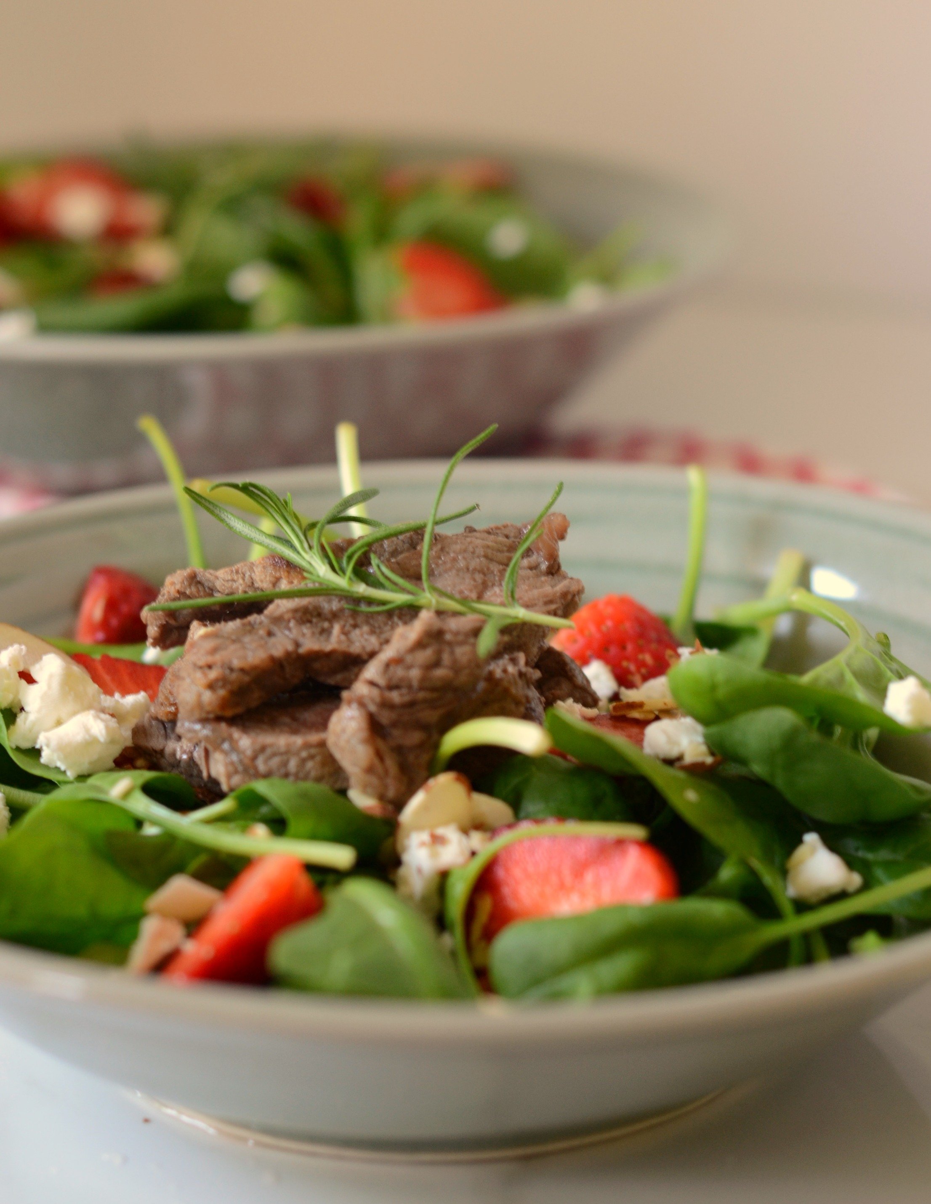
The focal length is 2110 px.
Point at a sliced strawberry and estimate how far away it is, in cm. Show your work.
Pixel: (564, 881)
Endpoints: (472, 901), (667, 862)
Size in the image = sqrt((667 - 472)^2 + (901 - 862)^2) = 199 px
Actual size: about 3.1 cm
Distance = focal length * actual size / size in the image = 2110 * 3.1 / 199 = 32.9 cm
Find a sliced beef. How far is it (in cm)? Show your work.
Pixel: (277, 655)
Endpoints: (159, 698), (414, 612)
Size in the image = sqrt((414 - 159)^2 + (698 - 612)^2) = 269 px
Actual size: about 4.6 cm
Distance = focal length * actual size / size in the image = 2110 * 4.6 / 269 = 36.1 cm
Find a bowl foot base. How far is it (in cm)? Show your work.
Pixel: (423, 1150)
Endpoints: (148, 1112), (741, 1092)
Size in the image = sqrt((741 - 148)^2 + (1112 - 1092)^2) = 593 px
Actual size: about 9.2 cm
Distance = focal length * actual size / size in the image = 2110 * 9.2 / 593 = 32.7 cm
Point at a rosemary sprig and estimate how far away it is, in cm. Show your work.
Pixel: (349, 560)
Endpoints: (187, 495), (570, 625)
Size in the image = sqrt((570 - 187)^2 + (625 - 495)^2) = 404 px
Actual size: about 7.2 cm
Distance = focal length * actual size / size in the image = 2110 * 7.2 / 404 = 37.6 cm
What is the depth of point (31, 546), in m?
0.44
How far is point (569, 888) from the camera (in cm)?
32.6
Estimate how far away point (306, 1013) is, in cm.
27.2
